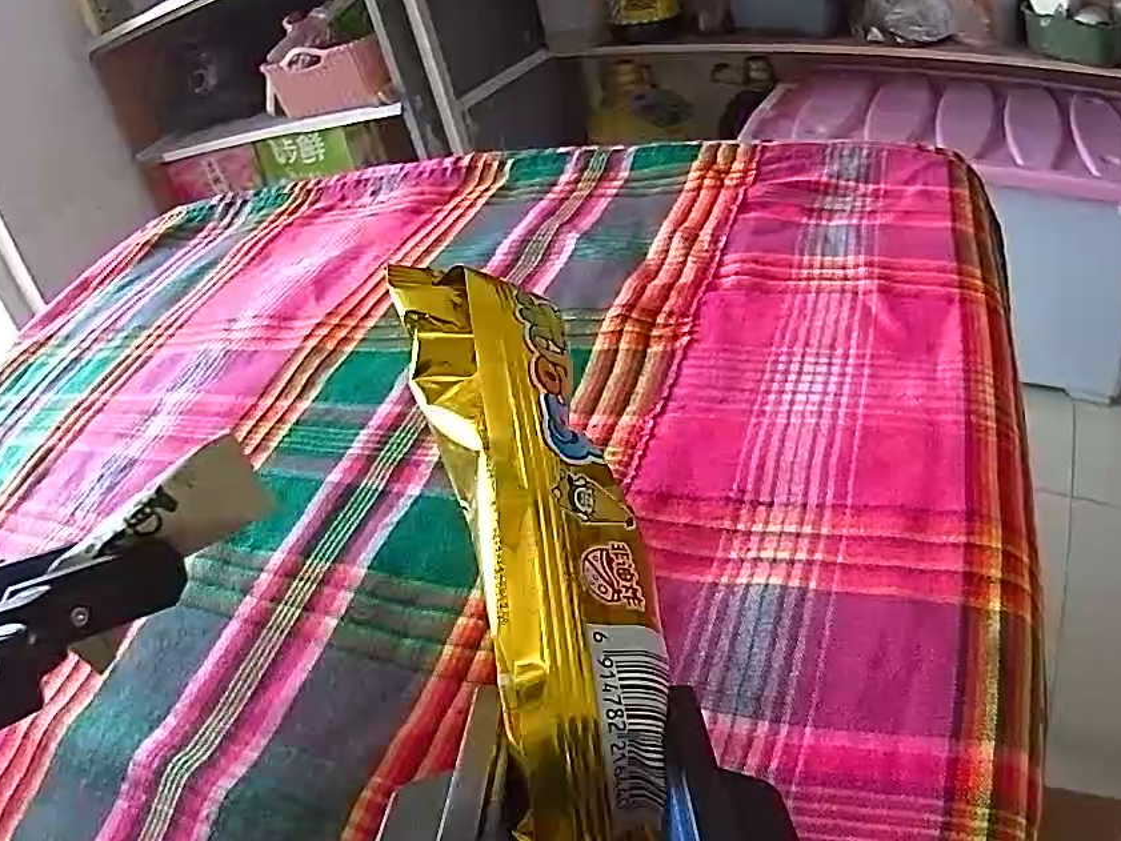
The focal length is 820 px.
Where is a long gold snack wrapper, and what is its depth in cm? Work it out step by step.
Location: (563, 561)
Opposite edges: (487, 612), (652, 583)
Size in the image = sqrt((652 - 487)^2 + (612 - 583)^2) = 168 px
True size ≈ 2.4 cm
Depth = focal length * true size / size in the image = 820 * 2.4 / 168 = 11.7 cm
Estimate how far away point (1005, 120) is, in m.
0.83
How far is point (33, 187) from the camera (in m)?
1.15
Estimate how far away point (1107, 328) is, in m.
0.81
